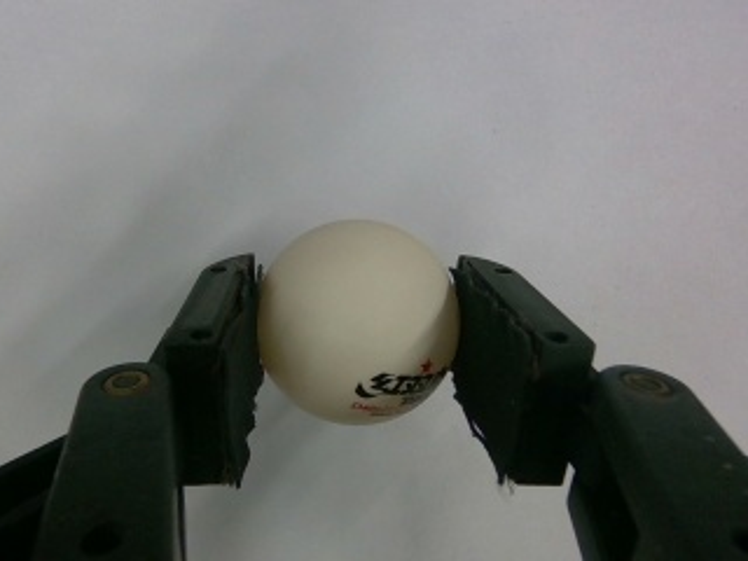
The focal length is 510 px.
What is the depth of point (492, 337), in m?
0.073
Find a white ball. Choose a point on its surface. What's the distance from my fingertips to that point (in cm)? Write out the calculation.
Where the fingertips would meet: pixel (351, 314), depth ≈ 11.4 cm
White ball: pixel (358, 312), depth ≈ 7.7 cm
Forward = object depth - fingertip depth = 7.7 - 11.4 = -3.7 cm
Right of the fingertips ≈ -0.2 cm
Down from the fingertips ≈ -0.3 cm
Total distance = sqrt(forward^2 + right^2 + down^2) = sqrt((-3.7)^2 + (-0.2)^2 + (-0.3)^2) = 3.7 cm
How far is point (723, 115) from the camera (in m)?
0.161
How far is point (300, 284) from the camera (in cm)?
8.2
